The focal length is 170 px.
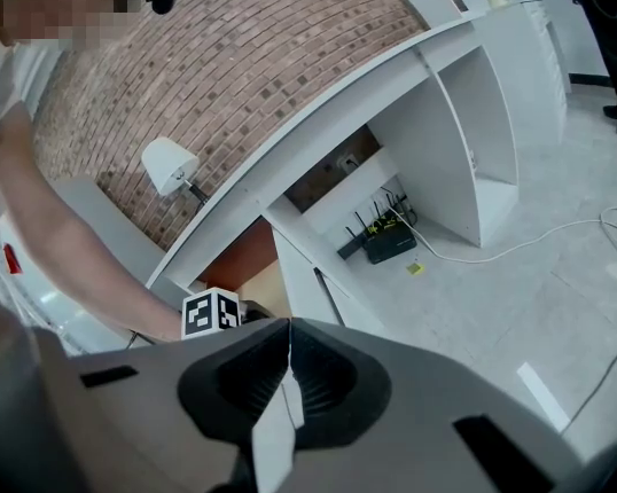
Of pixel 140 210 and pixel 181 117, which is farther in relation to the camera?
pixel 140 210

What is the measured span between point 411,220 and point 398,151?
0.406 meters

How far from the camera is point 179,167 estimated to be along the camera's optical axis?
49.4 cm

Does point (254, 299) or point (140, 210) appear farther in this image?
point (140, 210)

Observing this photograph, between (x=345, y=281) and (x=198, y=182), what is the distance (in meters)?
0.836

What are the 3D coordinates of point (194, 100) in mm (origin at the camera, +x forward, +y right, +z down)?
(554, -530, -694)

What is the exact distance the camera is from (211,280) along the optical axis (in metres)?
0.467

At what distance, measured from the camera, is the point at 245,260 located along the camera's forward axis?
460mm

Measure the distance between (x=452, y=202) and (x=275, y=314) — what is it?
737mm

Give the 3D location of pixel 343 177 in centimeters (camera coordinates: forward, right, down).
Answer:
(87.3, 19.0, -36.6)

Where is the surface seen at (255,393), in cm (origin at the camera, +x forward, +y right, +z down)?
(7.0, -2.5, 7.4)

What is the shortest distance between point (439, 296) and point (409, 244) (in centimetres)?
29.5

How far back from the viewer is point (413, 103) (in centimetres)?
37.0

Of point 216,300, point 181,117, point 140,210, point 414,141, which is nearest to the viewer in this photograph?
point 216,300

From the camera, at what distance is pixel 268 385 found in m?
0.082

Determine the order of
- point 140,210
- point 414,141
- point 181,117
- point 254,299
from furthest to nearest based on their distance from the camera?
point 140,210 > point 181,117 > point 414,141 > point 254,299

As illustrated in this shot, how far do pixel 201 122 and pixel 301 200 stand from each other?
644 mm

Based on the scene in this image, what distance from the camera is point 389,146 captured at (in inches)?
26.39

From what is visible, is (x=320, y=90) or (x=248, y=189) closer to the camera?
(x=248, y=189)

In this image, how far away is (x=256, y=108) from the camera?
645 mm

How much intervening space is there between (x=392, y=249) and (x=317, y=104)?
776 mm

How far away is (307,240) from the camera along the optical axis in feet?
1.689

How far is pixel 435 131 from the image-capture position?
0.389 metres
